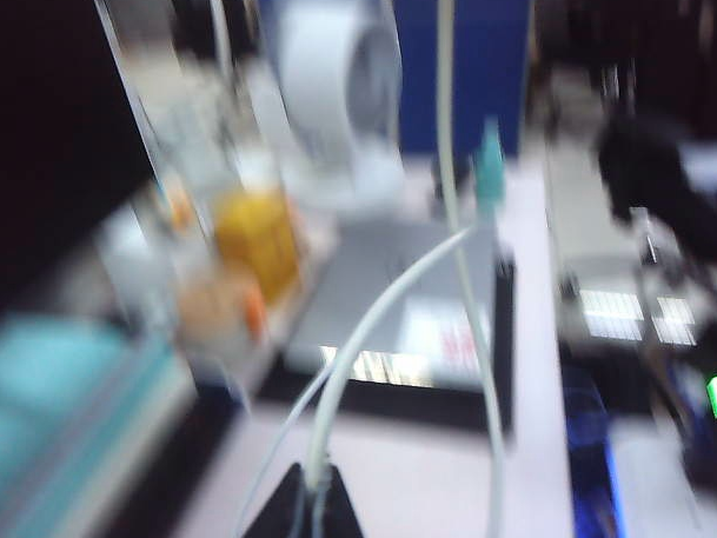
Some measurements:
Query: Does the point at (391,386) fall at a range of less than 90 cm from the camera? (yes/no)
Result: yes
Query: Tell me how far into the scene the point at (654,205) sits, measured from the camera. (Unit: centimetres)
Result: 139.2
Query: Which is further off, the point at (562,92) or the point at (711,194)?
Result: point at (562,92)
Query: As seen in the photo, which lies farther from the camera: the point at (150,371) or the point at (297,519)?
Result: point at (150,371)
